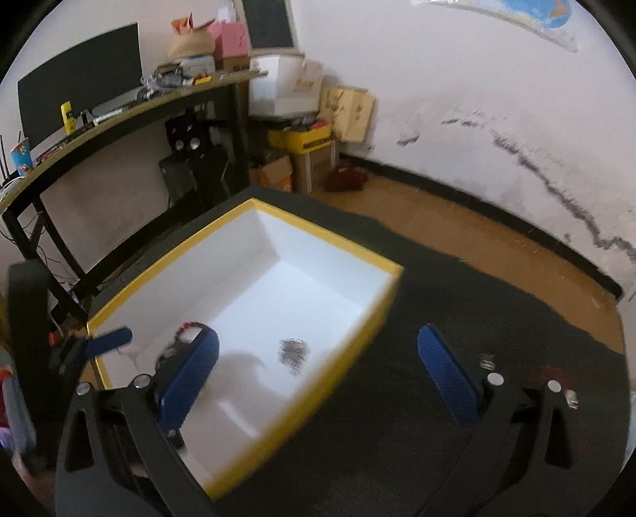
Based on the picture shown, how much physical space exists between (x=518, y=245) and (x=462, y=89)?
948mm

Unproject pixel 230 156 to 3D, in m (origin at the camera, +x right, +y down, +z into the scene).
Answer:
(-0.413, -0.482, 1.007)

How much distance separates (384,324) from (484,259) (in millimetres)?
1019

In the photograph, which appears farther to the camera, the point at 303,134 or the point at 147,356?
the point at 303,134

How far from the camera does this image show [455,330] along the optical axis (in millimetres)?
303

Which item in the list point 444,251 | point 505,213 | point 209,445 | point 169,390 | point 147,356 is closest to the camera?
point 169,390

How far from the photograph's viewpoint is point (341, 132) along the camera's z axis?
52.88 inches

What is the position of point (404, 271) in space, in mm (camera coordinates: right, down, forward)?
(142, 19, 387)

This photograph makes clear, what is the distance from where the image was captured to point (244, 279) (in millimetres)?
377

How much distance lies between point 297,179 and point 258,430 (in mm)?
1300

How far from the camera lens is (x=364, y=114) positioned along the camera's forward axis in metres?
1.28

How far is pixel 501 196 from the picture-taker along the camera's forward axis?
1.13 metres

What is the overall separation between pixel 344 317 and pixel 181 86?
1072 mm

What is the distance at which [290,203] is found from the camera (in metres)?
0.55

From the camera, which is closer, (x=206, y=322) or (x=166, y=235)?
(x=206, y=322)

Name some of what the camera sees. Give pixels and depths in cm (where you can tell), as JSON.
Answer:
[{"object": "box", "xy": [330, 235], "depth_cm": 28.8}, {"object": "red cord", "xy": [557, 372]}, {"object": "black mat", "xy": [437, 278], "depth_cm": 37.3}, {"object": "chain", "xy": [294, 352]}]

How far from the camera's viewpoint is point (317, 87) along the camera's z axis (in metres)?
1.21

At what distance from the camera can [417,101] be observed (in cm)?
111.9
